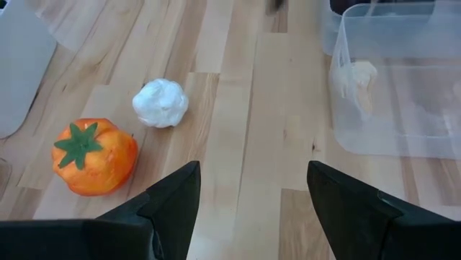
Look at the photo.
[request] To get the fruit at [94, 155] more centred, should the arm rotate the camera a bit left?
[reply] Yes.
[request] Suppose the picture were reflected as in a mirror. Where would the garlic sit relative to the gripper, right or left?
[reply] Right.
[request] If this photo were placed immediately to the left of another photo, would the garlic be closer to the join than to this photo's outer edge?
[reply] No.
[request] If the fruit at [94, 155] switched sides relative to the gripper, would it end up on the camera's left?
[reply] No.
